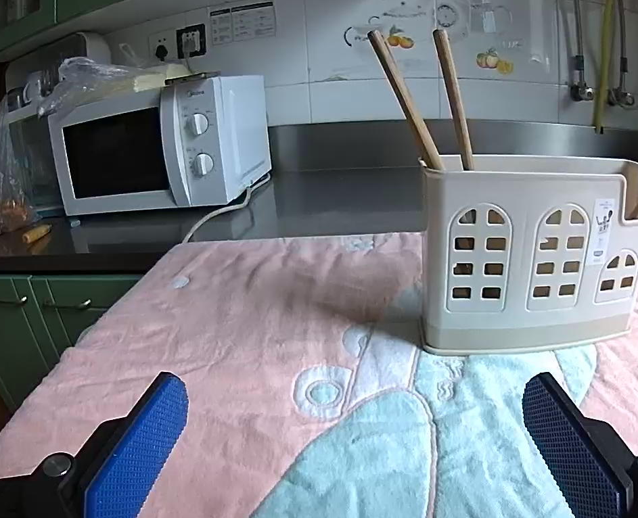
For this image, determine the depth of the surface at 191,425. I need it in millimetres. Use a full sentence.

From the lens, the surface at 191,425 is about 263 millimetres away.

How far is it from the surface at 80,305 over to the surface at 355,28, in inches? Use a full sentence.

A straight line from the surface at 80,305 to the surface at 355,28 would be 35.1 inches long.

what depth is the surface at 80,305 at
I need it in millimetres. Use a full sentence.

The estimated depth of the surface at 80,305 from the camera is 703 millimetres.

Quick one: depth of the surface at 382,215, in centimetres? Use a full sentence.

The range from the camera to the surface at 382,215 is 67.9 centimetres.

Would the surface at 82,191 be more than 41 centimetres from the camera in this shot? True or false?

true

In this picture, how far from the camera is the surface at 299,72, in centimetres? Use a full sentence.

From where the picture was taken, the surface at 299,72 is about 99.9 centimetres away.

